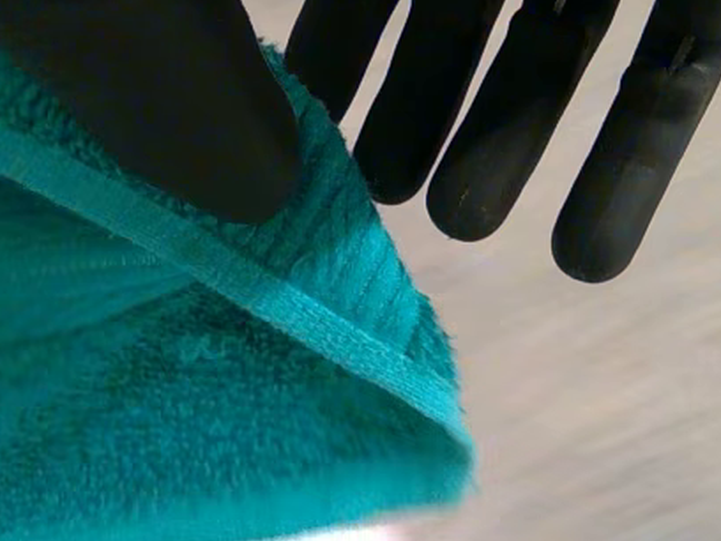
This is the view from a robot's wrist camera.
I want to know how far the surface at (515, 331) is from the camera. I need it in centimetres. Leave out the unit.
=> 58.1
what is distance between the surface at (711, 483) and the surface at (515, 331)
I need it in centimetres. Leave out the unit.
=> 20.2
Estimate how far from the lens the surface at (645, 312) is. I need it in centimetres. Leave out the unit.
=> 55.0
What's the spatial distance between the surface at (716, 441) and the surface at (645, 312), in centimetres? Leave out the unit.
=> 12.1
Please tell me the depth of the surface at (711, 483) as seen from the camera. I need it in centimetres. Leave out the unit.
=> 56.2
